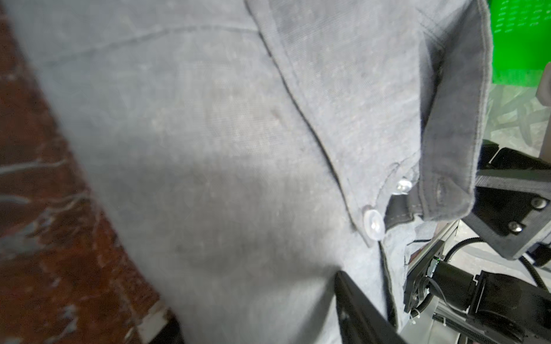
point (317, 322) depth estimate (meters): 0.10
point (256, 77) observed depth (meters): 0.06
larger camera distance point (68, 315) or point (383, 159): point (383, 159)
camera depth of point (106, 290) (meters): 0.07
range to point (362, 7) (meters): 0.07
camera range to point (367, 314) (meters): 0.07
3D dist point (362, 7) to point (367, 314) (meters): 0.10
